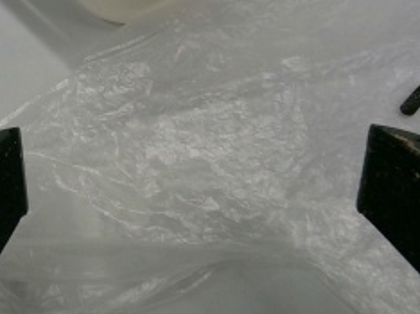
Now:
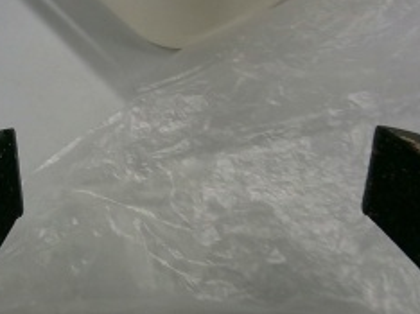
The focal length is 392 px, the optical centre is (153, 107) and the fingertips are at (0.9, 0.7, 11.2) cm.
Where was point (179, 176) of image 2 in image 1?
[123, 137]
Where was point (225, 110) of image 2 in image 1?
[167, 76]
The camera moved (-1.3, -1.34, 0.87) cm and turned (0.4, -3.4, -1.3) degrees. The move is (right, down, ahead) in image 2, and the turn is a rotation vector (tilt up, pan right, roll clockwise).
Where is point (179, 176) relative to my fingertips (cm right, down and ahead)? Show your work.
Match in image 1: (123, 137)
Lens distortion: small
Without the rotation = (123, 137) rotated by (-0.4, 3.4, 1.3) degrees = (146, 139)
Disparity in y = 139 − 176 = -37 px
Pixels from centre = 139 − 107 = 32 px
Depth = (focal length × move down − pixels from centre × move ahead) ÷ disparity = (392 × (-1.34) − 32 × 0.87) ÷ (-37) = (-525.28 − 27.84) ÷ (-37) = -553.12 ÷ (-37) = 14.9 cm
Right of the camera = (x − centre x) × depth ÷ focal length = (179 − 153) × 14.9 ÷ 392 = 1.0 cm
Down from the camera = (y − centre y) × depth ÷ focal length = (176 − 107) × 14.9 ÷ 392 = 2.6 cm
From the fingertips = (right, down, depth) − fingertips = (1.0, 2.6, 14.9) − (0.9, 0.7, 11.2) = (0.1, 1.9, 3.7) cm
Would the fingertips close on that exact spot? no
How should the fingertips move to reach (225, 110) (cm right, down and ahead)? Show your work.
Match in image 1: (167, 76)
Lens distortion: small
Without the rotation = (167, 76) rotated by (-0.4, 3.4, 1.3) degrees = (191, 79)
Disparity in x = 191 − 225 = -34 px
Pixels from centre = 191 − 153 = 38 px
Depth = (focal length × move right − pixels from centre × move ahead) ÷ disparity = (392 × (-1.3) − 38 × 0.87) ÷ (-34) = (-509.6 − 33.06) ÷ (-34) = -542.66 ÷ (-34) = 16.0 cm
Right of the camera = (x − centre x) × depth ÷ focal length = (225 − 153) × 16.0 ÷ 392 = 2.9 cm
Down from the camera = (y − centre y) × depth ÷ focal length = (110 − 107) × 16.0 ÷ 392 = 0.1 cm
From the fingertips = (right, down, depth) − fingertips = (2.9, 0.1, 16.0) − (0.9, 0.7, 11.2) = (2.0, -0.6, 4.8) cm
Would the fingertips close on that exact spot? no
